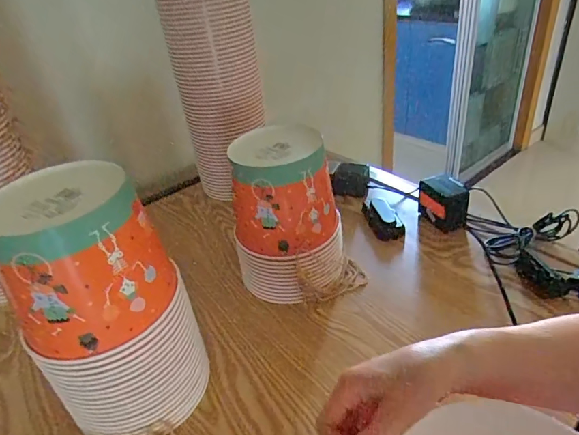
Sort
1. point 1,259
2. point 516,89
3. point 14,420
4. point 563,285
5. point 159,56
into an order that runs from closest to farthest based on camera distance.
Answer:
point 1,259 < point 14,420 < point 563,285 < point 159,56 < point 516,89

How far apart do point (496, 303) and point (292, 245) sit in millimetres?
295

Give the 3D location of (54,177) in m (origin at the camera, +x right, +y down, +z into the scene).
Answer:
(-0.232, -0.039, 0.413)

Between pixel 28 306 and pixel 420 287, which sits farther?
pixel 420 287

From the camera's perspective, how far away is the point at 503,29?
1.77 meters

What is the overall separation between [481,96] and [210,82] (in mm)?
1644

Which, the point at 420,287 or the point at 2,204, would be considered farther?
the point at 420,287

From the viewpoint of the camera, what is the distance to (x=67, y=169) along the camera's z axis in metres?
0.42

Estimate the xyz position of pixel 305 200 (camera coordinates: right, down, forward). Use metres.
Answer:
(0.021, -0.022, 0.550)

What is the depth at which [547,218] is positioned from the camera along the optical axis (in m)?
0.67

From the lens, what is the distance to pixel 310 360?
54.5 centimetres

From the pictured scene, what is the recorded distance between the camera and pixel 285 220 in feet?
1.83

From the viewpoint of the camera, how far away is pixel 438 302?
0.61 meters

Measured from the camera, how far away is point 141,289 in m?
0.40

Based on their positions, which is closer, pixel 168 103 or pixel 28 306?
pixel 28 306

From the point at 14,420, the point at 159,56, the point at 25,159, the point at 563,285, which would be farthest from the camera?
the point at 159,56

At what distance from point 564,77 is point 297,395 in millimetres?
2629

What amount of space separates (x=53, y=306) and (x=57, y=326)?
23 mm

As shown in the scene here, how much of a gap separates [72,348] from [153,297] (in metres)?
0.08

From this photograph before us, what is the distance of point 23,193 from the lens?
0.39m

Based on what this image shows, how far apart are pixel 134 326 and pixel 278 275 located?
25.2 cm

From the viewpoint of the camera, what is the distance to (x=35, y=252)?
0.34 m

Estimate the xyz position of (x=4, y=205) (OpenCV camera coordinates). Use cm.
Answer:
(-25.5, -1.1, 37.6)
